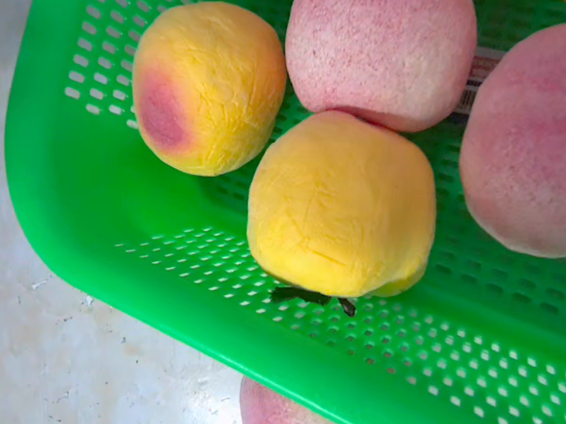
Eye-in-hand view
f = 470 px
Let me know whether the yellow peach @ <210, 72> exceeds 9.6 centimeters in width.
a) No
b) Yes
Answer: a
What depth does the camera see the yellow peach @ <210, 72> at?
a) 40.4 centimeters
b) 19.9 centimeters
Answer: b
